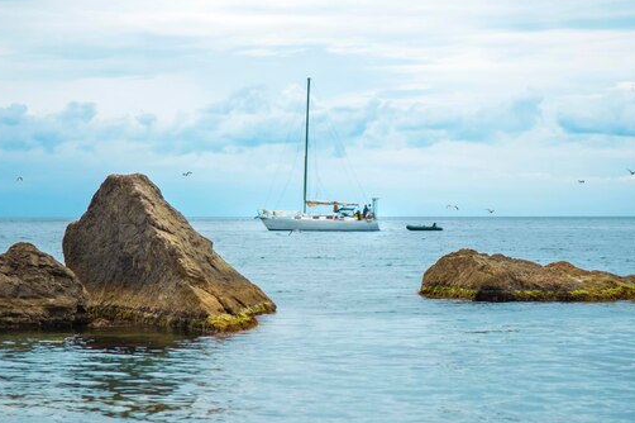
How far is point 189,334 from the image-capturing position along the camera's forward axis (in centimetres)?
2968

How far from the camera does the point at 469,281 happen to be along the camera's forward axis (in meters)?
41.3

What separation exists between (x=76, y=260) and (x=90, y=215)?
1.55m

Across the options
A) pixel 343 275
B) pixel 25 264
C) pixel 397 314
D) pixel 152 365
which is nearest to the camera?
pixel 152 365

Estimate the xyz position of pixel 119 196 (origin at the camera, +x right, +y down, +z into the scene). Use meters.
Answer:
(-6.57, -0.48, 33.39)

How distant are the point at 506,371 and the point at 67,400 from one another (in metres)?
10.4

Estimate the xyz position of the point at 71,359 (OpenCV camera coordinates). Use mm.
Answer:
(-6239, 3737, 25637)

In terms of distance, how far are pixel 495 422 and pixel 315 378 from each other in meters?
5.70

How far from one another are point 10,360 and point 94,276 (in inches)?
315

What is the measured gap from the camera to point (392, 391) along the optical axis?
21510mm

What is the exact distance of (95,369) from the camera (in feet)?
79.0

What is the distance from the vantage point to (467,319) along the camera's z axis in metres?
35.0

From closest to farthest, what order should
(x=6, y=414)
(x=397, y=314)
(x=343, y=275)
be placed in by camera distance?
(x=6, y=414) < (x=397, y=314) < (x=343, y=275)

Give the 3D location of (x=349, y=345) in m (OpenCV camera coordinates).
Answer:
(0.93, 3.85, 28.96)

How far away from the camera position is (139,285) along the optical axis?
32162mm

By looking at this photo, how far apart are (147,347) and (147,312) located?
413 centimetres

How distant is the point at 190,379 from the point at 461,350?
863 cm

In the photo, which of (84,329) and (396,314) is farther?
(396,314)

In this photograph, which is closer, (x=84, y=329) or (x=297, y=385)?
(x=297, y=385)

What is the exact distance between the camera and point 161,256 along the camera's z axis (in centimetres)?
3105

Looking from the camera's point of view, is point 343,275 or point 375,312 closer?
point 375,312

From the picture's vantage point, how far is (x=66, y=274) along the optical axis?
30.8 meters

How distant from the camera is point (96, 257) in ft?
109
